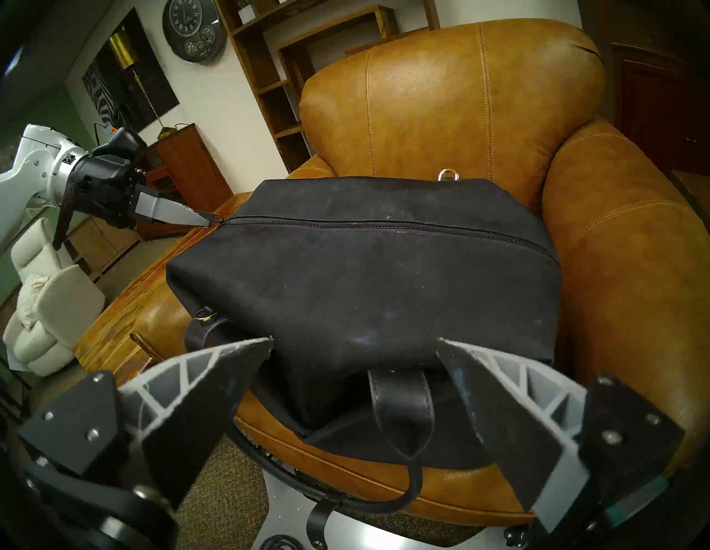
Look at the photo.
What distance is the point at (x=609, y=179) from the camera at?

Roughly 365 mm from the viewpoint.

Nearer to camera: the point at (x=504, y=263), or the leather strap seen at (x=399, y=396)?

The leather strap seen at (x=399, y=396) is in front.

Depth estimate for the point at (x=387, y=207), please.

Estimated at 239 mm.

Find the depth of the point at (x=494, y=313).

Maybe 159 mm.

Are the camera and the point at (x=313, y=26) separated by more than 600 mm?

Yes.

